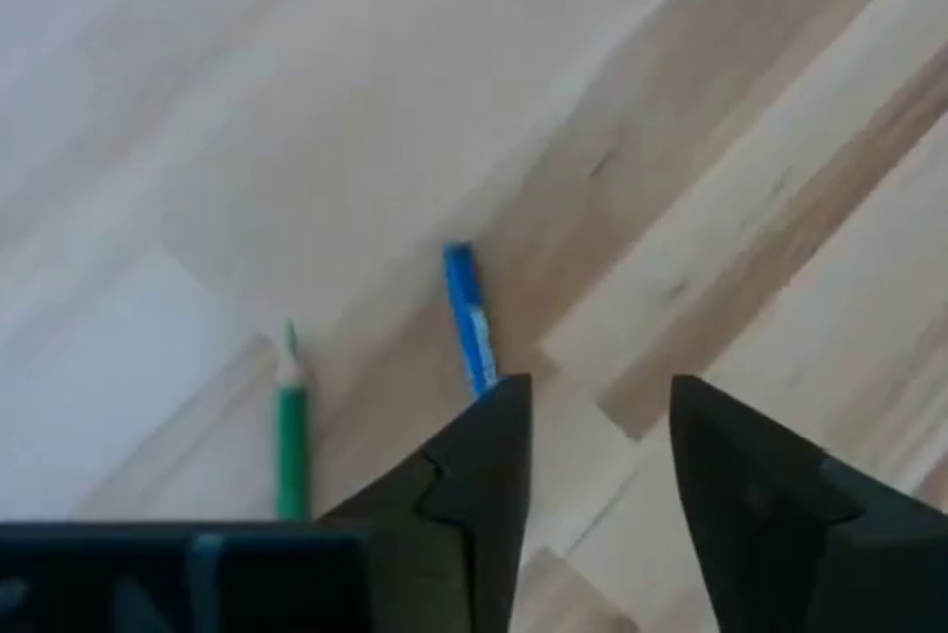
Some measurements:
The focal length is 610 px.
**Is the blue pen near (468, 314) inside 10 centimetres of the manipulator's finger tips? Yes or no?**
yes

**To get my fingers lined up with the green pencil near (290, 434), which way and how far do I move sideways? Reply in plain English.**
The left/right displacement of the green pencil near (290, 434) relative to the tool tip is 7.8 centimetres to the left.

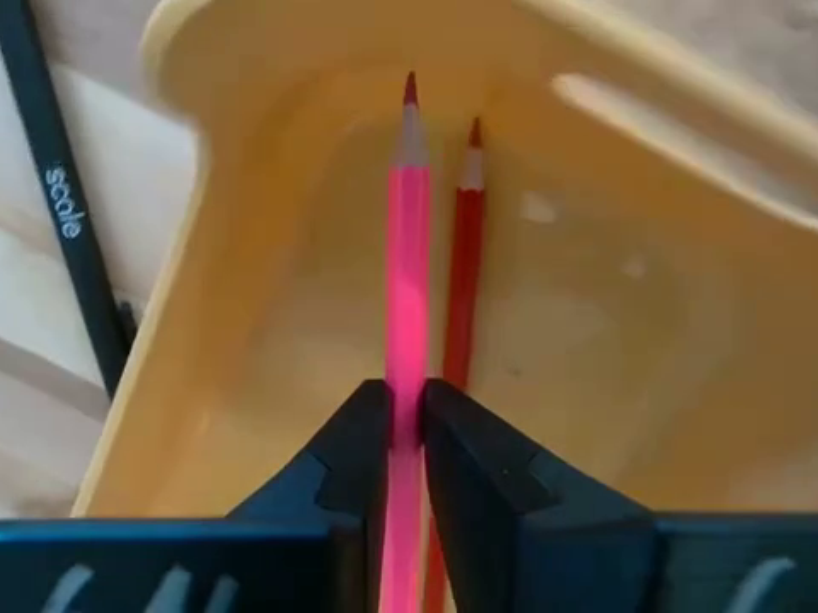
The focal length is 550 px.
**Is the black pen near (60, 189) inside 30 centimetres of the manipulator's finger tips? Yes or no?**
yes

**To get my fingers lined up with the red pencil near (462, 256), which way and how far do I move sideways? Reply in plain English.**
The left/right displacement of the red pencil near (462, 256) relative to the tool tip is 1.7 centimetres to the right.

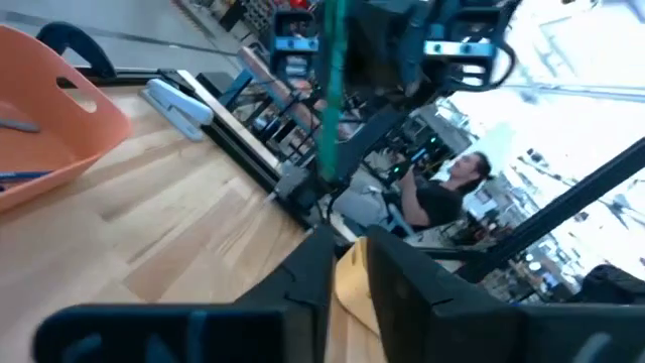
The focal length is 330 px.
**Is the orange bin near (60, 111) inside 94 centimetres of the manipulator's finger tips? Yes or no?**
yes

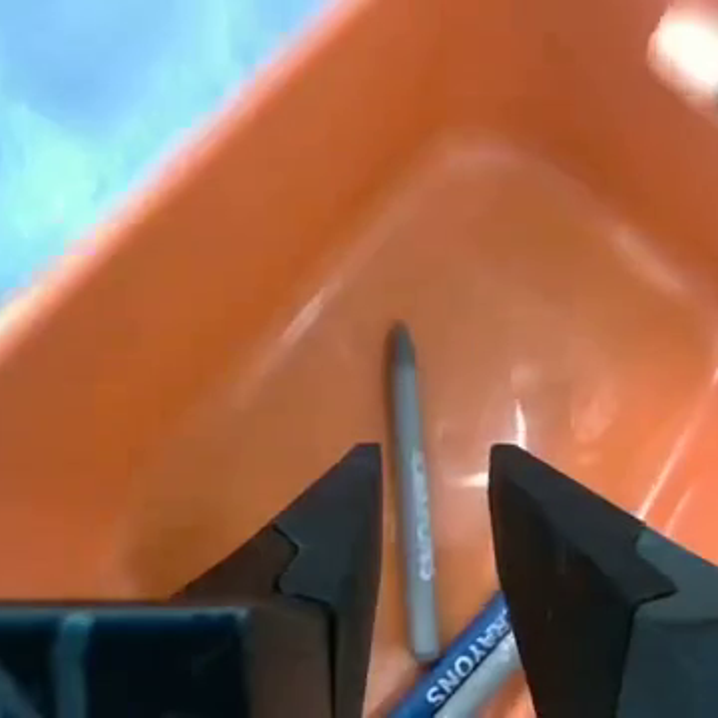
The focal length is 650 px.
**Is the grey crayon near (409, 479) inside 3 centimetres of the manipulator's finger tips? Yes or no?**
no

